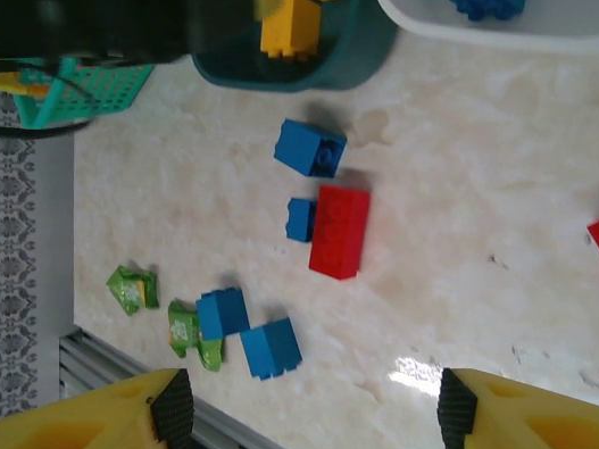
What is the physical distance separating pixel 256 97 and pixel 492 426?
368mm

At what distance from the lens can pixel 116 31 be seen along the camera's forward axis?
17.4cm

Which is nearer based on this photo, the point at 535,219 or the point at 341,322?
the point at 535,219

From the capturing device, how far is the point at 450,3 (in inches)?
10.50

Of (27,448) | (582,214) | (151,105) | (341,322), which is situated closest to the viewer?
(27,448)

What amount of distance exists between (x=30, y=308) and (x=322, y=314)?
55.1 cm

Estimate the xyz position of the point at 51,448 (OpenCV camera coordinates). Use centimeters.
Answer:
(-3.9, 3.5, 7.1)

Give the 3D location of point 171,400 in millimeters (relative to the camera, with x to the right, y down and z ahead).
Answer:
(-24, 32, 83)

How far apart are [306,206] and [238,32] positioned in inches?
5.63

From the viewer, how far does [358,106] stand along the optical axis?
327 millimetres

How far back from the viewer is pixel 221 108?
1.420 ft

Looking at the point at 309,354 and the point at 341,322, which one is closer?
the point at 341,322

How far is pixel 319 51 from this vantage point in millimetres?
345

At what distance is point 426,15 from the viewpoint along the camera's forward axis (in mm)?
242

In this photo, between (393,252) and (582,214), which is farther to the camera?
(393,252)

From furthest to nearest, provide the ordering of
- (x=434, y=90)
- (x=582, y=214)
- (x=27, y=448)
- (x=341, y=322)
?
(x=341, y=322)
(x=434, y=90)
(x=582, y=214)
(x=27, y=448)

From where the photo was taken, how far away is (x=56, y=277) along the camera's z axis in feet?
2.363

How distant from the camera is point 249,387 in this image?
1.393ft

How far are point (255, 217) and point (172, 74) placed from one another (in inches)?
7.89

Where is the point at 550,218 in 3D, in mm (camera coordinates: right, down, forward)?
(141, -3, 245)

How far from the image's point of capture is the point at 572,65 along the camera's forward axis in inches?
9.20

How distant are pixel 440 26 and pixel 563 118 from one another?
8.8 cm

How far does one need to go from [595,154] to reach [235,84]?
230mm
